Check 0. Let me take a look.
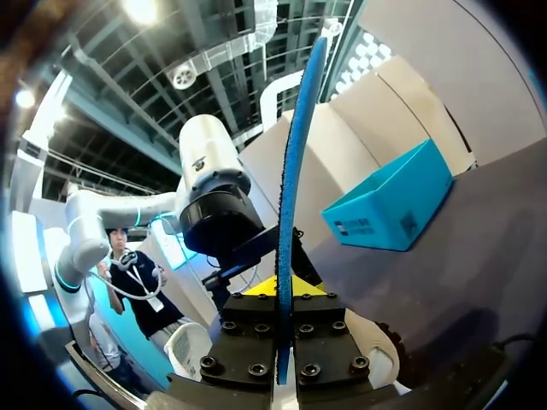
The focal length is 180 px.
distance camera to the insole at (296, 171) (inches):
3.0
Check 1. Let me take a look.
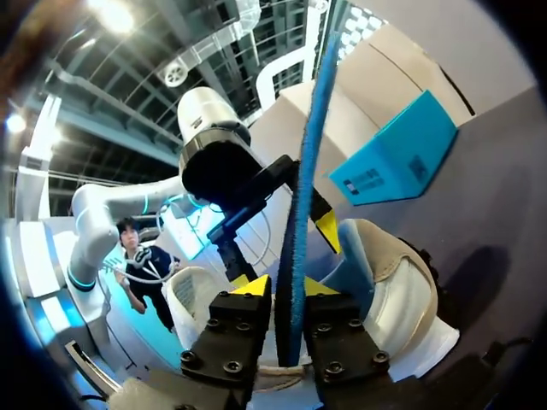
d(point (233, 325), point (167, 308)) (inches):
47.2
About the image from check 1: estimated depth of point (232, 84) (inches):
169.9
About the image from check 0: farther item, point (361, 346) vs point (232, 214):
point (232, 214)
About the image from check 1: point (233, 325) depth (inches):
2.6
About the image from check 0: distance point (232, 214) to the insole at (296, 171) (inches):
3.6
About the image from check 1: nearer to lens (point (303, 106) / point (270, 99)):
point (303, 106)
